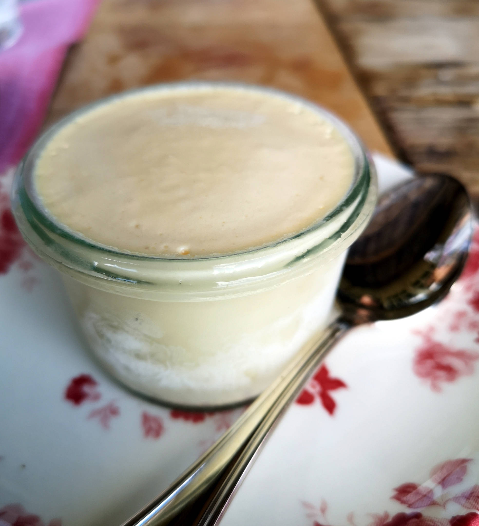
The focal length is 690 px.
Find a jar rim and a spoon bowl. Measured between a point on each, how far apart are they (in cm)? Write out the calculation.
Jar rim: pixel (196, 268), depth ~ 14.7 cm
Spoon bowl: pixel (408, 251), depth ~ 21.8 cm
Gap in the image plane ~ 6.3 cm
Depth gap = 21.8 - 14.7 = 7.1 cm
Distance = sqrt(gap in the image plane**2 + depth gap**2) = sqrt(6.3**2 + 7.1**2) = 9.5 cm
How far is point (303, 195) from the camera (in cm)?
16.6
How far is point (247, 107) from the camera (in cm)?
19.7
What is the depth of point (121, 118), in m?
0.192
